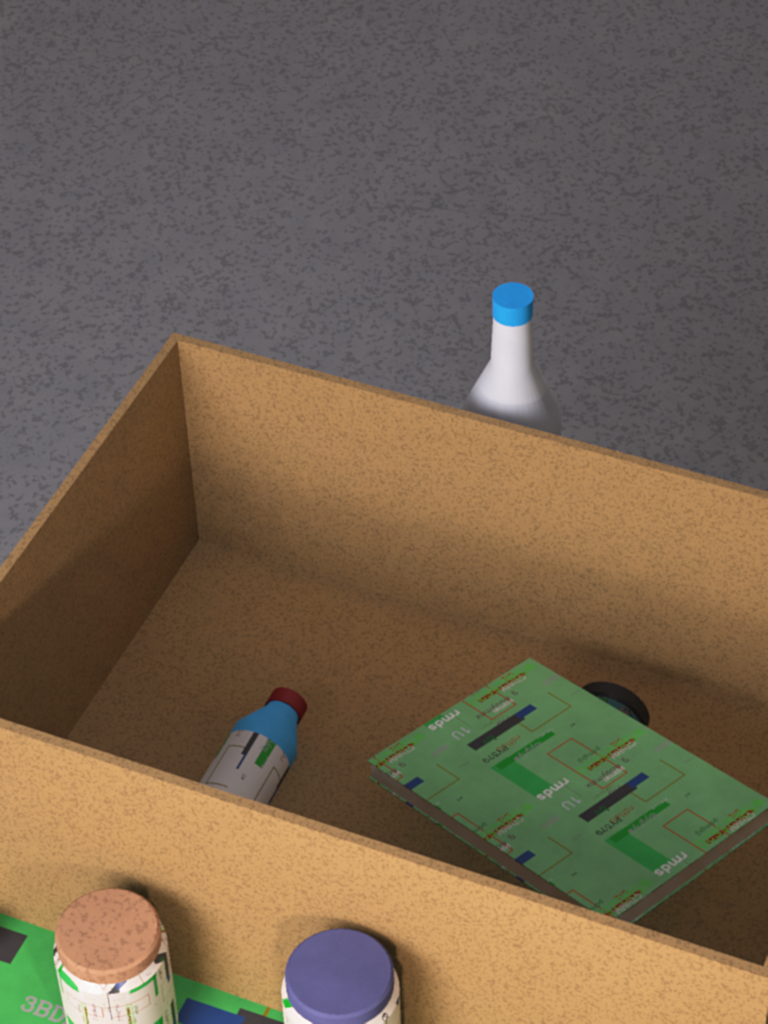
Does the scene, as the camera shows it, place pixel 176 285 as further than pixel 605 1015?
Yes

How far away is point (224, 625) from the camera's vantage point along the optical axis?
2035 mm

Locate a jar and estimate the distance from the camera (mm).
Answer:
[114,961], 1673 mm

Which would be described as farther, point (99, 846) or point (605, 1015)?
point (99, 846)

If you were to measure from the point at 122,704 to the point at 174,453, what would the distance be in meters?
0.201

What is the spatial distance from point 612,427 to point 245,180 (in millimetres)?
723

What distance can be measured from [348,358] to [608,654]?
1413 millimetres

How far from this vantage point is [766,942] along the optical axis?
5.917 feet

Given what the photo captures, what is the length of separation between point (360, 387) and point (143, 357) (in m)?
1.492

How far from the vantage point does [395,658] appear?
2005mm

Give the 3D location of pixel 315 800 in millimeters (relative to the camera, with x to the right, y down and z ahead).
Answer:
(-51, 216, 1906)

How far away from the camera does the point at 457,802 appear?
179.2 centimetres

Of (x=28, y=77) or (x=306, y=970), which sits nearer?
(x=306, y=970)

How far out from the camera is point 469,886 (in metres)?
1.584

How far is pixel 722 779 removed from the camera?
70.56 inches

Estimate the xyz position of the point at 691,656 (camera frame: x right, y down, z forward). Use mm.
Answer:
(236, 111, 1957)

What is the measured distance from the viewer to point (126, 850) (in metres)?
1.717

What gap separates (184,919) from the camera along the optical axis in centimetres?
174.7
